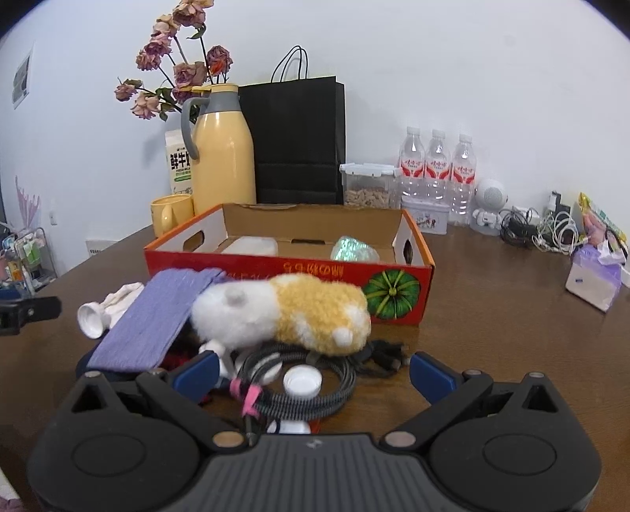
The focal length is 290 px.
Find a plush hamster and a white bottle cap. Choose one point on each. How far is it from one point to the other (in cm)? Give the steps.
Plush hamster: at (284, 313), depth ~ 21.5 cm
White bottle cap: at (302, 383), depth ~ 21.8 cm
Difference in the image plane ~ 5.6 cm
Depth difference = 21.8 - 21.5 = 0.3 cm
Distance = sqrt(difference in the image plane**2 + depth difference**2) = sqrt(5.6**2 + 0.3**2) = 5.6 cm
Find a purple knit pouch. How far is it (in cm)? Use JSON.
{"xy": [158, 319], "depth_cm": 22.6}
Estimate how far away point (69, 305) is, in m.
0.33
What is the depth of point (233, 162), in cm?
52.6
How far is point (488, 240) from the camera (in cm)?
55.5
